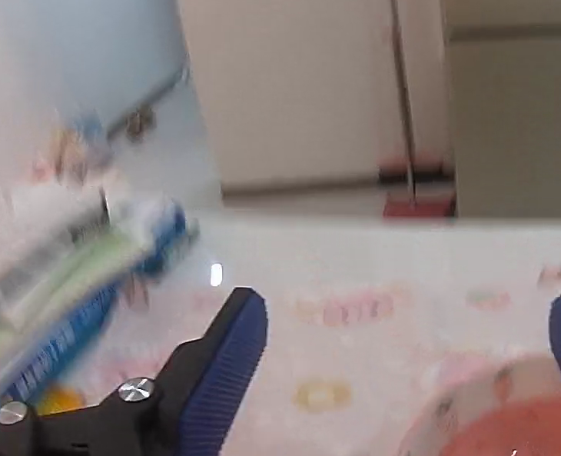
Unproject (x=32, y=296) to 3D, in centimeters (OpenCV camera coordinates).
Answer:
(-20.3, 5.9, 34.1)

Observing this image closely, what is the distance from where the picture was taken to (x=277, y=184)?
1911mm

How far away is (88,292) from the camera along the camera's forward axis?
35.5 cm

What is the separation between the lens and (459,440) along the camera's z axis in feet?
0.617

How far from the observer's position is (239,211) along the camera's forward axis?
1901 mm

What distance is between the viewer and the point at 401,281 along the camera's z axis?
13.49 inches

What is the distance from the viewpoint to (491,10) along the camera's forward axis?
0.897 metres

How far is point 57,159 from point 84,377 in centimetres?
246.4

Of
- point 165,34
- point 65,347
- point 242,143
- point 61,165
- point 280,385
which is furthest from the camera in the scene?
point 165,34

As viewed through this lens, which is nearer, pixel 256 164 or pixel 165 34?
pixel 256 164

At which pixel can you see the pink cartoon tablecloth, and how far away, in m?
(346, 319), 0.325 m

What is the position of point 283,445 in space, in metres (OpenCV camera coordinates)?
(-0.004, 0.126, 0.255)

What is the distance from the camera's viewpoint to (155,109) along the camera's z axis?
3.355 meters

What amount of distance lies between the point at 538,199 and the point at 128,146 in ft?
7.929

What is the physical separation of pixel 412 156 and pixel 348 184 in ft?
1.386

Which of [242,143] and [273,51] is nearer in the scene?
[273,51]

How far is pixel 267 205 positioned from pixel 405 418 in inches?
64.83

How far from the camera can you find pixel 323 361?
11.82 inches
